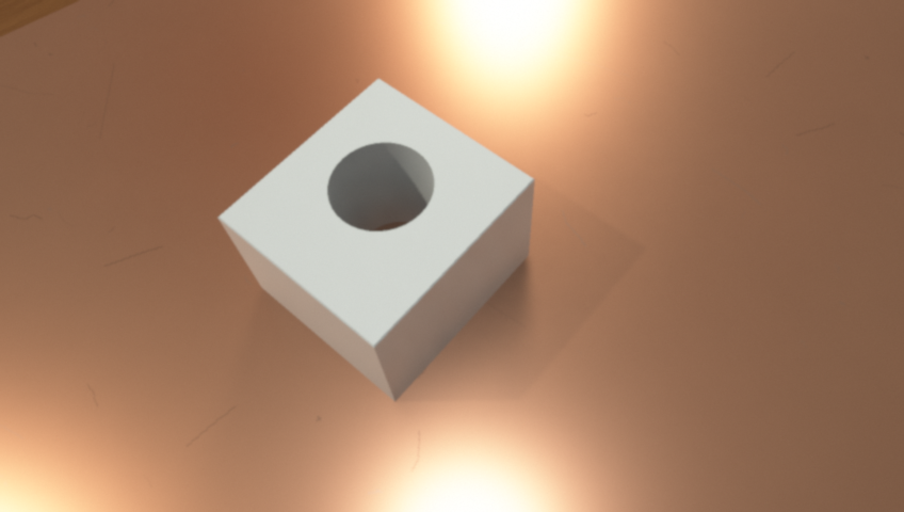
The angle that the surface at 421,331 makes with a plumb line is 0°.
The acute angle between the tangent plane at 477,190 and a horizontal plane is 0°.
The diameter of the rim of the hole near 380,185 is 3.9 cm.
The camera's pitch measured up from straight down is 29°.
